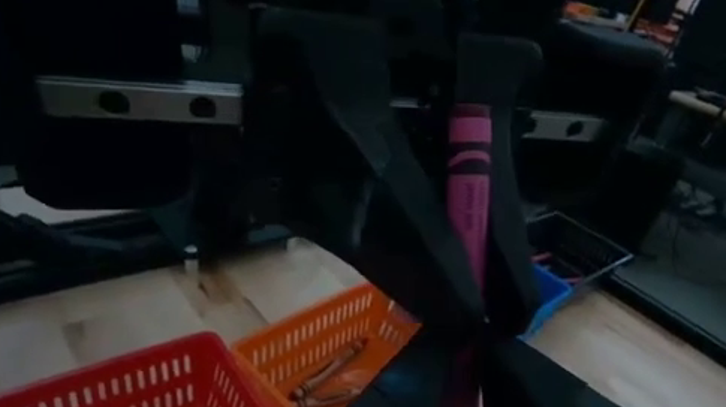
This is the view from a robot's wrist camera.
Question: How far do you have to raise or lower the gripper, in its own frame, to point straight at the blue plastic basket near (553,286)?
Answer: Down 138 millimeters

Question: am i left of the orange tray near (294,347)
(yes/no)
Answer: No

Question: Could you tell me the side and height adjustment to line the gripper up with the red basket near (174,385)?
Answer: Left 167 millimeters and down 131 millimeters

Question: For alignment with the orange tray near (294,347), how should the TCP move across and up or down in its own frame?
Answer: Left 100 millimeters and down 132 millimeters

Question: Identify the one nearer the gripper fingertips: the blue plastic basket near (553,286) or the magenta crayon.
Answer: The magenta crayon

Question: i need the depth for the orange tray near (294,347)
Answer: Around 359 millimeters

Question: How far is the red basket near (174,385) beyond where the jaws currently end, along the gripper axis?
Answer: Around 169 millimeters

